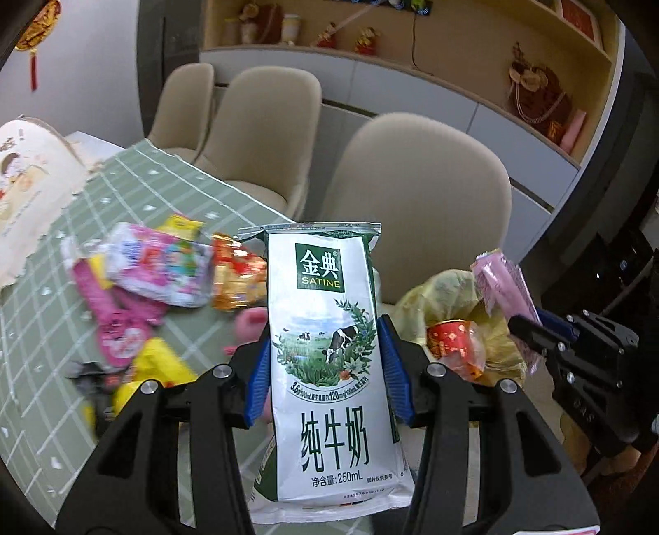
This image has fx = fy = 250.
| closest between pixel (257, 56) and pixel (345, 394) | pixel (345, 394) |
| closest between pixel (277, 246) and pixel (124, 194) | pixel (277, 246) |
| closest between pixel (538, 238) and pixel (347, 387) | pixel (347, 387) |
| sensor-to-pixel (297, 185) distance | 79 centimeters |
